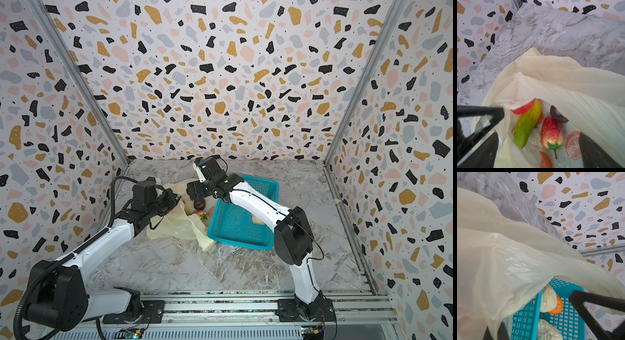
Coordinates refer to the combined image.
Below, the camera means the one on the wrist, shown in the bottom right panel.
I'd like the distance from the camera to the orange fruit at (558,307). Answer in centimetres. About 45.8 cm
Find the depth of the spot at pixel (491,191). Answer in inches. About 13.2 in
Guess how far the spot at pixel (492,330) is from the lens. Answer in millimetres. About 78 mm
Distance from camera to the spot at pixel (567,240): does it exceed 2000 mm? Nope
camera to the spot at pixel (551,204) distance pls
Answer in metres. About 0.577 m
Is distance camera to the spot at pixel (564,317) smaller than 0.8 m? Yep
